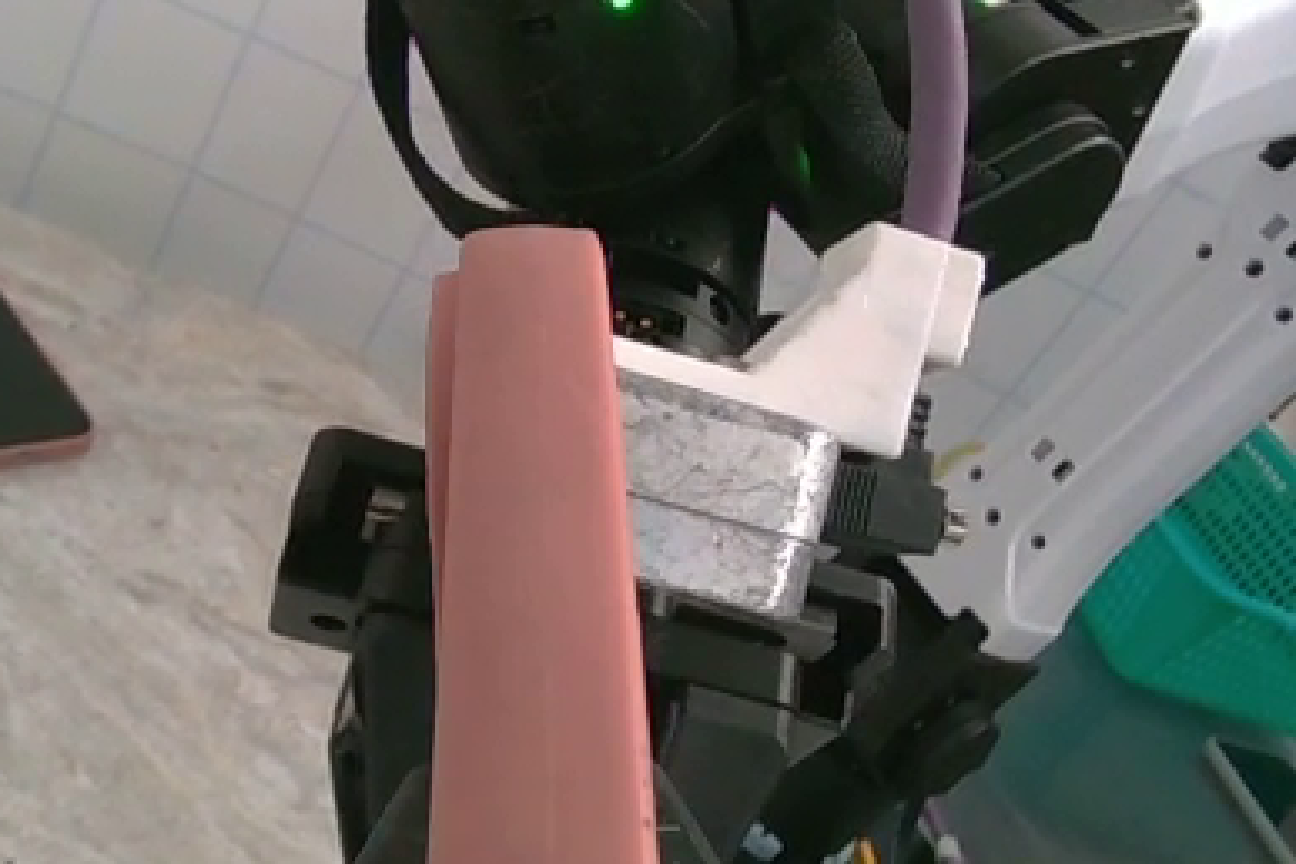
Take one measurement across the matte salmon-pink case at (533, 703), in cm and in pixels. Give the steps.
Actual size ~ 1.2 cm
Edge pixels: (437, 703), (644, 703)
Size in the image = 644 - 437 = 207 px
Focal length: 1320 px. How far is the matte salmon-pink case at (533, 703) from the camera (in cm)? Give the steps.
Depth = focal length * actual size / size in the image = 1320 * 1.2 / 207 = 7.7 cm
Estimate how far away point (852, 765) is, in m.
0.52
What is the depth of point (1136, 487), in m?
0.46
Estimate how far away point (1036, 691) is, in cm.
78.6
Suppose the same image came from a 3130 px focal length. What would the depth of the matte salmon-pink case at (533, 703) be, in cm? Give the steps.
Depth = focal length * actual size / size in the image = 3130 * 1.2 / 207 = 18.1 cm
